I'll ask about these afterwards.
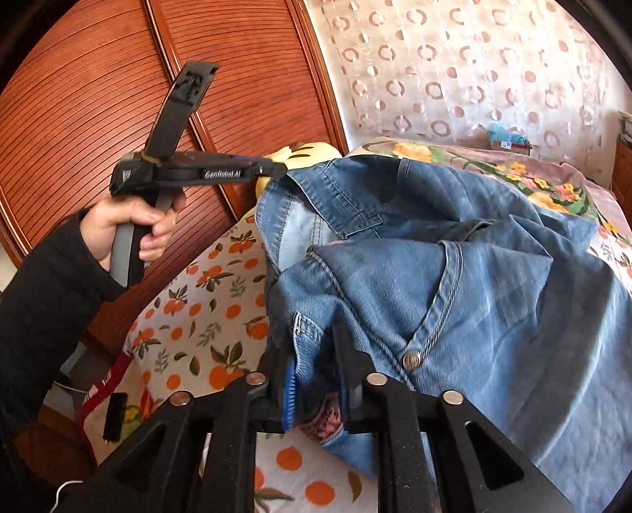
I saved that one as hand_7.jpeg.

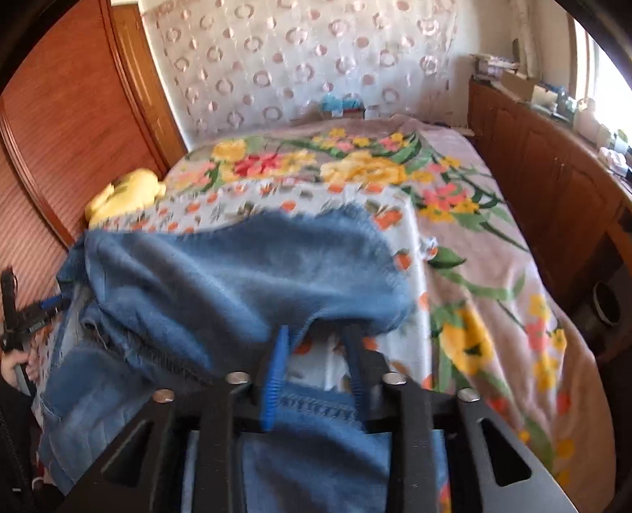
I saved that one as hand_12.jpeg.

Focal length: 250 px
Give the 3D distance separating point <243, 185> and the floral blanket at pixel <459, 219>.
Looks like 0.572 metres.

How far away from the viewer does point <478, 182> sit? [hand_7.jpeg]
The depth is 0.244 metres.

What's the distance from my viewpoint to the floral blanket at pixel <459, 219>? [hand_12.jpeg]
Maybe 0.610 metres.

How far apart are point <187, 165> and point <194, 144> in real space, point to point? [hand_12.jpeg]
Straight line: 1.205 metres.

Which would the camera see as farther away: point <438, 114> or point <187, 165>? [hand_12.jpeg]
Point <438, 114> is the farther one.

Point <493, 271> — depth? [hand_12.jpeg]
It's roughly 0.488 metres from the lens.

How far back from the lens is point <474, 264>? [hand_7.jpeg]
Roughly 0.132 metres.

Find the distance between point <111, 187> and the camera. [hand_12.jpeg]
That's 0.721 metres.

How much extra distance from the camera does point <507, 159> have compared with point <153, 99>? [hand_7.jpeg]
0.304 metres farther.

